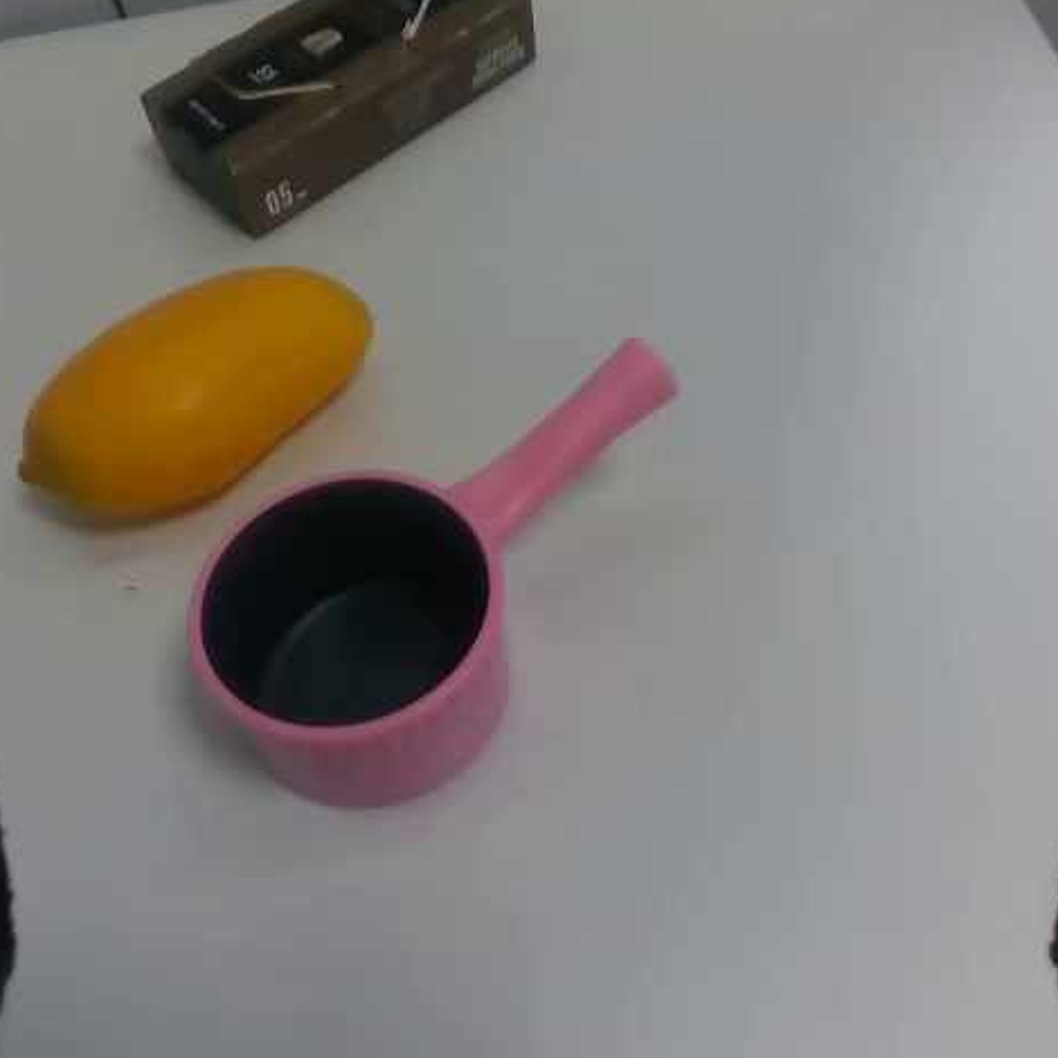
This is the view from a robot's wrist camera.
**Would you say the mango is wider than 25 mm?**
yes

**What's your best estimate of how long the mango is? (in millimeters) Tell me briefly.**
I'd say 111 mm.

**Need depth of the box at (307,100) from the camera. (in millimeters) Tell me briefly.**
I'd estimate 519 mm.

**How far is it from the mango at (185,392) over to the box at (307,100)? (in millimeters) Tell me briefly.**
Estimated: 156 mm.

